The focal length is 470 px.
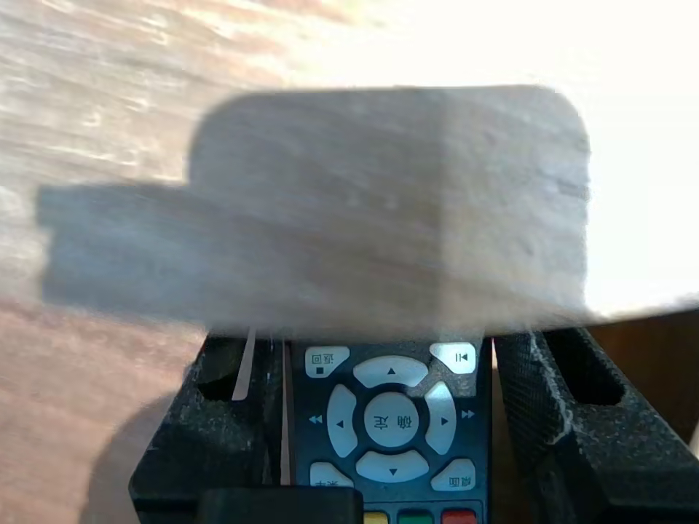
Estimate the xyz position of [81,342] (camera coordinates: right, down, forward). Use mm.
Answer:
(-97, 29, 163)

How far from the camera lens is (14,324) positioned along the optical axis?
165mm

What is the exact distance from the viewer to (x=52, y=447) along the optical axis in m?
0.167

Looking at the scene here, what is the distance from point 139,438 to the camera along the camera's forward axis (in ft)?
0.540

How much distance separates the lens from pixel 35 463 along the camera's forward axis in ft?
0.550

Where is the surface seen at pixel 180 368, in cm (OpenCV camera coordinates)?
(-5.9, 3.7, 16.1)

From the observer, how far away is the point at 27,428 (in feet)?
0.547

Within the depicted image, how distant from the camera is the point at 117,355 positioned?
0.163 metres

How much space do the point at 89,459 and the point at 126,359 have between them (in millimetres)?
41

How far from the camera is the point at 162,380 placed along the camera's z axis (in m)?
0.162

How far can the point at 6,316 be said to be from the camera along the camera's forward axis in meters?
0.165

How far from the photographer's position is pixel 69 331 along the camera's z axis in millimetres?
163

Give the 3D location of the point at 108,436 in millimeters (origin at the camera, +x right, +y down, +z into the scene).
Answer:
(-88, 64, 165)
